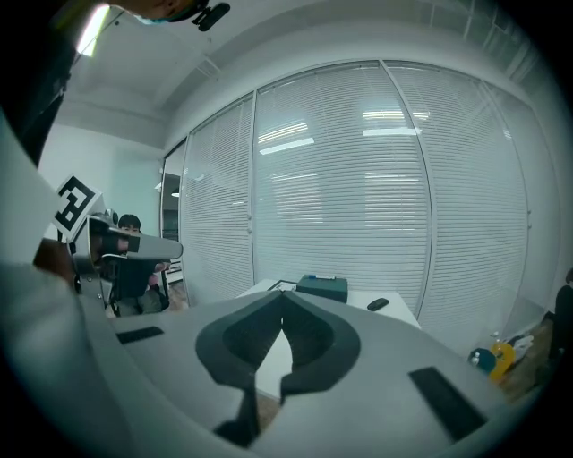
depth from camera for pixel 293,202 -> 787 millimetres
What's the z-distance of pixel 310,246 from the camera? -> 746 millimetres
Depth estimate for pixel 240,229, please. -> 947 millimetres
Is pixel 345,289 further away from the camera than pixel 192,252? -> no
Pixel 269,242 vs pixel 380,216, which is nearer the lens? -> pixel 380,216
